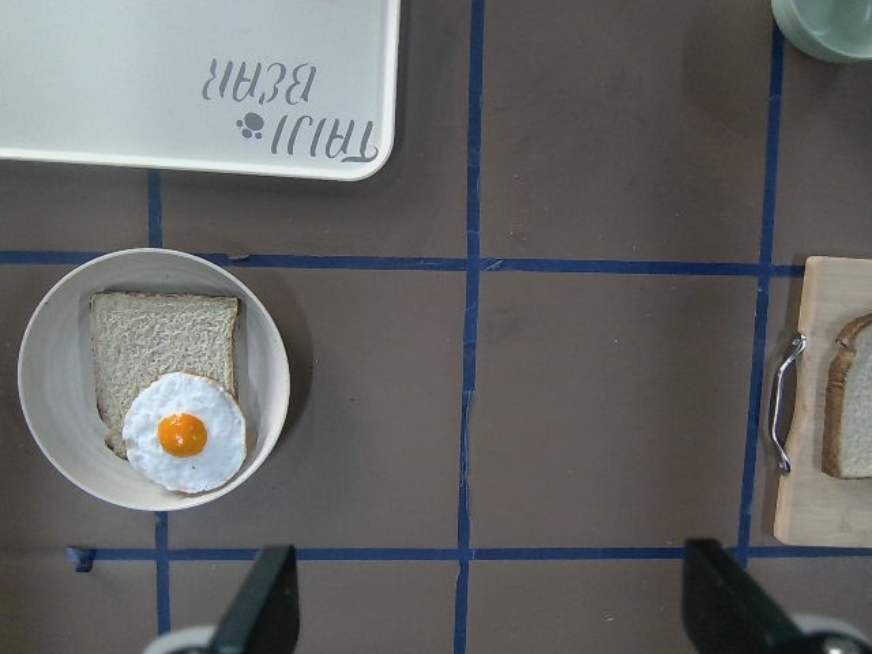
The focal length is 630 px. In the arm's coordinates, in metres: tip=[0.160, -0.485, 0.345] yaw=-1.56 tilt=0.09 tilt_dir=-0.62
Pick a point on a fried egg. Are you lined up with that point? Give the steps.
Fried egg: at (183, 432)
Going straight down, the gripper lands at: (433, 381)
Offset right in the picture ≈ -0.188 m
Offset up in the picture ≈ -0.029 m
Picture right, in the arm's axes = (cos(yaw), sin(yaw)) = (cos(-1.56), sin(-1.56)) = (0.011, -1.000)
Picture up, in the arm's axes = (-sin(yaw), cos(yaw)) = (1.000, 0.011)
Move = offset right * picture right + offset up * picture up = -0.188 * (0.011, -1.000) + (-0.029) * (1.000, 0.011) = (-0.031, 0.188) m
Goal = tip + move = (0.160, -0.485) + (-0.031, 0.188) = (0.129, -0.297) m
Distance to move = sqrt((-0.031)^2 + 0.188^2) = 0.191 m
Lined up (within 0.02 m)? 0.191 >= 0.02, so no
